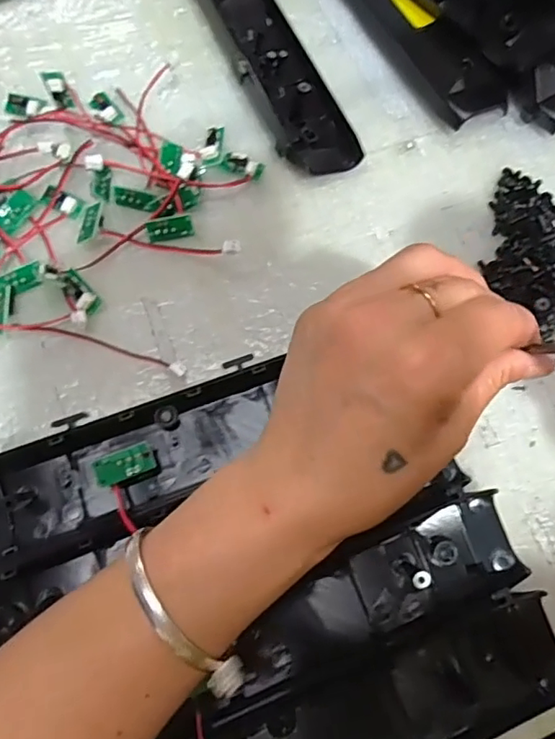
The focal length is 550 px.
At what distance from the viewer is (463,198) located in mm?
363

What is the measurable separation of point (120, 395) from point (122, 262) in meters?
0.086

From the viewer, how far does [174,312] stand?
335 millimetres

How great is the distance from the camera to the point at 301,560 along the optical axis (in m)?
0.189

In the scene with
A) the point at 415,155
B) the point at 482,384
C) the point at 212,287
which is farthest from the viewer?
the point at 415,155

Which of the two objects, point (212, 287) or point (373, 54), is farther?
point (373, 54)

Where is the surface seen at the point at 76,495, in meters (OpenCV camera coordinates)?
(-0.110, 0.069, 0.300)

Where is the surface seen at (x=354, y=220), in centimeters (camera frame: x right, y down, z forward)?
(5.0, -9.7, 35.6)

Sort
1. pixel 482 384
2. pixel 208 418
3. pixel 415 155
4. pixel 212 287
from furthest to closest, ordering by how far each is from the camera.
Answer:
pixel 415 155 > pixel 212 287 > pixel 208 418 > pixel 482 384

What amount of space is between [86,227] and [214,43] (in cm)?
17.8

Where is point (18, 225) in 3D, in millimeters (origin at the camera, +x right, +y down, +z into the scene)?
(-162, -90, 343)

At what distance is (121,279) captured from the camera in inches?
13.36

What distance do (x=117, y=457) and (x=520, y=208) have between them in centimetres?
29.0

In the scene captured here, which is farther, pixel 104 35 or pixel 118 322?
pixel 104 35

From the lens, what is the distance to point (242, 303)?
339 millimetres

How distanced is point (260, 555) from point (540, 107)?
0.349 m

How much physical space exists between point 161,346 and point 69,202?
11.4 centimetres

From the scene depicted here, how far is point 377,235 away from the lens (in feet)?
1.165

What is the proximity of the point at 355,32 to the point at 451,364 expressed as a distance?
349 millimetres

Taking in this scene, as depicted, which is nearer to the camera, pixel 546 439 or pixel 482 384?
pixel 482 384

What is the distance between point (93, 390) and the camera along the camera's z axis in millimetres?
315

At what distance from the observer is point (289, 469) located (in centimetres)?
18.7

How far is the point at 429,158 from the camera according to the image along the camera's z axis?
0.375 meters
